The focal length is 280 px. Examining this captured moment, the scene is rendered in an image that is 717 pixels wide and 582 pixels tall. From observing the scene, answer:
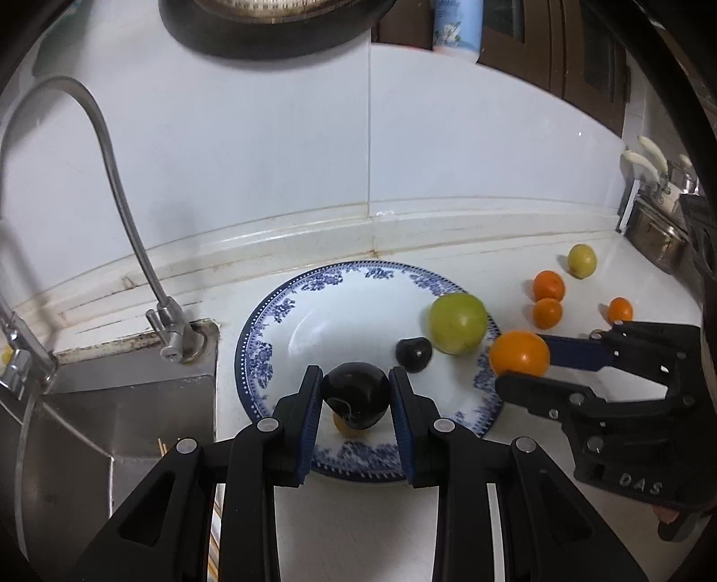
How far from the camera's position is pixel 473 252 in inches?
13.34

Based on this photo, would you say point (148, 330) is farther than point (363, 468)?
Yes

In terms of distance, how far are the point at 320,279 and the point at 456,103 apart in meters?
0.256

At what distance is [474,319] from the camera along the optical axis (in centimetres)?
19.0

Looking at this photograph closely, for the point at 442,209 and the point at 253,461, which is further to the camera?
the point at 442,209

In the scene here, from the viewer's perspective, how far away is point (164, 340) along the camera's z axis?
0.188 metres

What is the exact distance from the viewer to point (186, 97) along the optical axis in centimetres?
16.4

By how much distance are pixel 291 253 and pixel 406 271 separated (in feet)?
0.420

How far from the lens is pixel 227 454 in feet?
0.226

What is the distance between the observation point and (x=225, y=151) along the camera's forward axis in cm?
21.5

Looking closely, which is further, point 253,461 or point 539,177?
point 539,177

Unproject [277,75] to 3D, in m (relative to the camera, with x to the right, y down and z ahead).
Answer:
(-0.072, -0.209, 0.180)

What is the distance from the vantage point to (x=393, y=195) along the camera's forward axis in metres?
0.301

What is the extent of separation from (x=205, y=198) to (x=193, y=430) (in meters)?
0.220

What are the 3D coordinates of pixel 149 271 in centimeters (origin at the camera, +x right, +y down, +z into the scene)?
(-16.5, -2.6, 17.6)

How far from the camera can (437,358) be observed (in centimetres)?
20.9

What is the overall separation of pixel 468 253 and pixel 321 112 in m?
0.247

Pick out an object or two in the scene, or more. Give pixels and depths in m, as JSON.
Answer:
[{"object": "dark plum", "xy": [355, 394], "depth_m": 0.106}]
